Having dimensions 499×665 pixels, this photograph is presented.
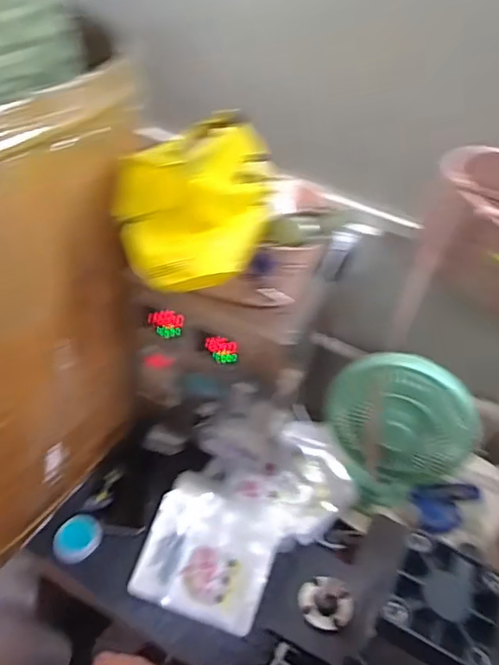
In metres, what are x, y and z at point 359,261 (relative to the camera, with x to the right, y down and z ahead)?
(0.207, -0.134, 1.047)

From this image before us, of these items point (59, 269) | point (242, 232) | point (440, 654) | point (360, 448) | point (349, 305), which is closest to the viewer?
point (440, 654)

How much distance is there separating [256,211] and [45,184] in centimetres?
24.5

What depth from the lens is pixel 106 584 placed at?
32.70 inches

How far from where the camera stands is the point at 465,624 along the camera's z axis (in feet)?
1.515

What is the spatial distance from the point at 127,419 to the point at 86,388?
14.9cm

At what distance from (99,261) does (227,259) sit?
224mm

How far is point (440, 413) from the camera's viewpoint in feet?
2.589

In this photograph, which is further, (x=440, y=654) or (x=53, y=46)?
(x=53, y=46)

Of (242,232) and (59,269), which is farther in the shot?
(59,269)

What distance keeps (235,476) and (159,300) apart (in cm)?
37.1

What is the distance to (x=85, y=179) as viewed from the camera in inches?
26.40

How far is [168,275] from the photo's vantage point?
594 mm

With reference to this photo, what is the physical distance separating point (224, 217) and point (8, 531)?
21.71 inches

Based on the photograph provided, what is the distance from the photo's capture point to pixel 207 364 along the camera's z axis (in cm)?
78.8

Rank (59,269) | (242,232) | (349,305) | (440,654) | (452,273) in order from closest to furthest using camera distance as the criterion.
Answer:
(440,654) < (242,232) < (59,269) < (452,273) < (349,305)

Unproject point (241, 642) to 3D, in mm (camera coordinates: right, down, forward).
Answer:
(-12, 437, 788)

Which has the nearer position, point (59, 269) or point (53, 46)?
point (53, 46)

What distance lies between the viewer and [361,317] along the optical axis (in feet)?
3.443

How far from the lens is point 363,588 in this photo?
0.633 metres

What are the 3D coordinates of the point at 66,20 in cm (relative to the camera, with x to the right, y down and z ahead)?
(-20.7, -35.3, 63.0)

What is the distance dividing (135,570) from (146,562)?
1.9 cm

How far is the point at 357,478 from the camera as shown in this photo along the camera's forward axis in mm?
973
